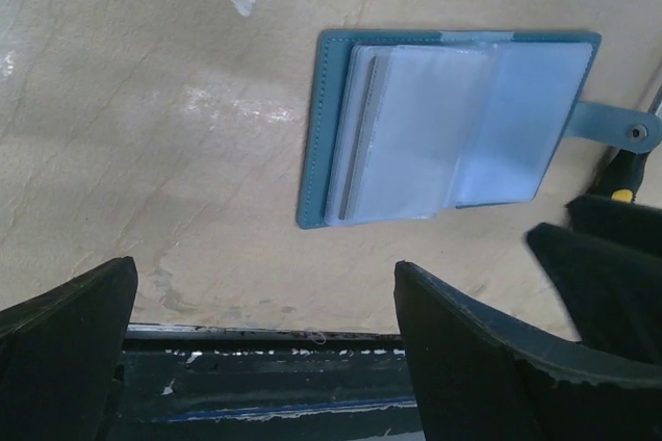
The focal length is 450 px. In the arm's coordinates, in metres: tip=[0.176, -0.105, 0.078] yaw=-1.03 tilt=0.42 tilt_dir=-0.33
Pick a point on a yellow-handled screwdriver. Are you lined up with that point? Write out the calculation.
Yellow-handled screwdriver: pixel (615, 185)
Where the gripper would land: (217, 167)
Gap right in the picture ≈ 0.259 m
Gap up in the picture ≈ -0.049 m
Picture right, in the arm's axes = (cos(yaw), sin(yaw)) = (cos(-1.03), sin(-1.03)) = (0.515, -0.857)
Picture up, in the arm's axes = (-sin(yaw), cos(yaw)) = (0.857, 0.515)
Move = gap right × picture right + gap up × picture up = 0.259 × (0.515, -0.857) + (-0.049) × (0.857, 0.515) = (0.091, -0.247) m
Goal = tip + move = (0.176, -0.105) + (0.091, -0.247) = (0.267, -0.352) m
Length of the move = √(0.091² + (-0.247)²) = 0.263 m
Lined up (within 0.02 m)? 0.263 ≥ 0.02, so no
